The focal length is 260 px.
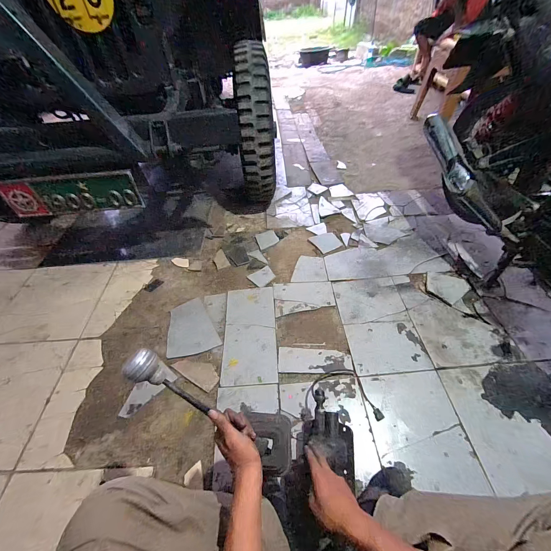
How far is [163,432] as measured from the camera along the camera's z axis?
75.6 centimetres

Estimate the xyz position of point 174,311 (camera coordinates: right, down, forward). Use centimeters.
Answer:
(-40.1, 14.1, 103.3)

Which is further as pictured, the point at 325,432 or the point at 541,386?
the point at 541,386

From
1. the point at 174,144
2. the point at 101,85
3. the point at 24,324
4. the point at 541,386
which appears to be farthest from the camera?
the point at 174,144

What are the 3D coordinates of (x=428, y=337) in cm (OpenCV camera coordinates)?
(52.4, 21.4, 89.4)

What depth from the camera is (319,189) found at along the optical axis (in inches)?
60.06

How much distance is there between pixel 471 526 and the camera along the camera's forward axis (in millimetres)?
428

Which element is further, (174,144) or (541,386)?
(174,144)

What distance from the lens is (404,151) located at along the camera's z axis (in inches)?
70.23

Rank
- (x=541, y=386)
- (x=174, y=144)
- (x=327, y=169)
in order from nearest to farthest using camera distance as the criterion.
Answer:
(x=541, y=386) < (x=174, y=144) < (x=327, y=169)

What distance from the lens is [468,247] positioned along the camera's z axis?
1148 millimetres

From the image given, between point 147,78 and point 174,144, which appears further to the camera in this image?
point 174,144

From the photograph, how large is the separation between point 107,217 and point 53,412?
38.21 inches

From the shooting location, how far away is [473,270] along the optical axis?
41.15 inches

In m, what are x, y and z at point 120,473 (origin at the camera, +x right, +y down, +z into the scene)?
(-0.408, 0.520, 0.688)

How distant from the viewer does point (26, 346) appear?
3.093 feet

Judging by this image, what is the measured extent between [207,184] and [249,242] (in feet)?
1.556

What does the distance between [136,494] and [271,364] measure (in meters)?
0.535

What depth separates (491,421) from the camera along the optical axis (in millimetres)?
714

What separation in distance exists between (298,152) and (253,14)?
804mm

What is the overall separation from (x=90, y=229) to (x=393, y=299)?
4.953ft

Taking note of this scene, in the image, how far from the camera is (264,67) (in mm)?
962

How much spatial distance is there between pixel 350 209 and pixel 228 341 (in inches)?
36.90
